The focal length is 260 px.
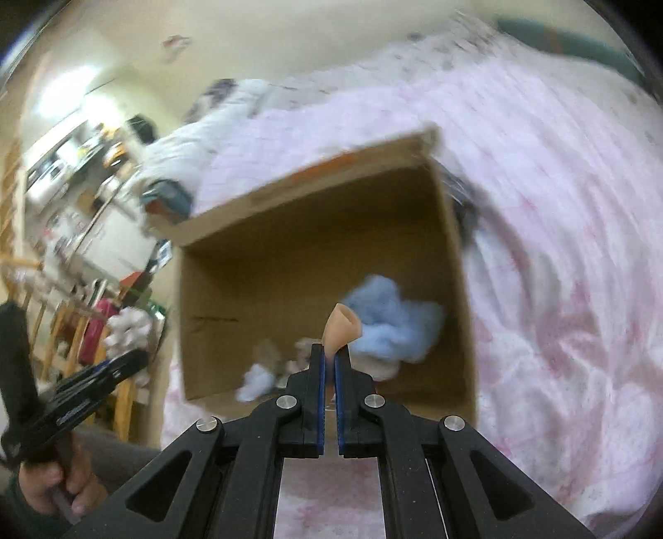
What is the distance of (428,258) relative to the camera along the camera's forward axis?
23.5 centimetres

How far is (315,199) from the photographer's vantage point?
194 millimetres

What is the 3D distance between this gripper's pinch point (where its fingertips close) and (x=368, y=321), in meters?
0.076

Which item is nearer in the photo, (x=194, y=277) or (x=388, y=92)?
(x=194, y=277)

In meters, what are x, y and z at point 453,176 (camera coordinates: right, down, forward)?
(0.146, -0.131, 0.256)

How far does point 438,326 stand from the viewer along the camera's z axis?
0.653ft

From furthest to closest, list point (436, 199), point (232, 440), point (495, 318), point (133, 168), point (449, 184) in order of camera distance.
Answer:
point (133, 168) > point (449, 184) > point (495, 318) > point (436, 199) > point (232, 440)

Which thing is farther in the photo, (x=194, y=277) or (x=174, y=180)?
(x=174, y=180)

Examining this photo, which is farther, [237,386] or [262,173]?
[262,173]

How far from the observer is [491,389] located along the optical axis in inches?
7.01

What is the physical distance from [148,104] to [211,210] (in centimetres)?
356.7

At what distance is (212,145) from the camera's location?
640mm

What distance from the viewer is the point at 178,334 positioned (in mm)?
245

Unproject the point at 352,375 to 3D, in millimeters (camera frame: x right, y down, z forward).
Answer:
(9, 35, 98)

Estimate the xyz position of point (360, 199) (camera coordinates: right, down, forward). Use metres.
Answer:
(0.025, -0.072, 0.199)

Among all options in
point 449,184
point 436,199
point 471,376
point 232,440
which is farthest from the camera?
point 449,184

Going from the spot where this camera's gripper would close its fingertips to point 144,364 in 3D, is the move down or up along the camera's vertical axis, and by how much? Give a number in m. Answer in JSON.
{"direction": "down", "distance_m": 0.029}

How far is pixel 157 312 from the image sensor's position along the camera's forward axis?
1423mm

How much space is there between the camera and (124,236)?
1.954m

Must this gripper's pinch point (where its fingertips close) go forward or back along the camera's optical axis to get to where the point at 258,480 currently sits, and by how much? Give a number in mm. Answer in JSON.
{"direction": "back", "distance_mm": 83}

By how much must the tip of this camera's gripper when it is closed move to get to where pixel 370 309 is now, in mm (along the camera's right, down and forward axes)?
(30, -19, 68)

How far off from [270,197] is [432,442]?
0.397 metres

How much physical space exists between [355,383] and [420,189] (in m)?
0.158

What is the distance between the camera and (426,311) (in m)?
0.202

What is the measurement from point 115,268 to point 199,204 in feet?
7.113

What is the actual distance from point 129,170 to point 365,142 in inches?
119.80

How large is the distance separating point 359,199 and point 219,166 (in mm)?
580
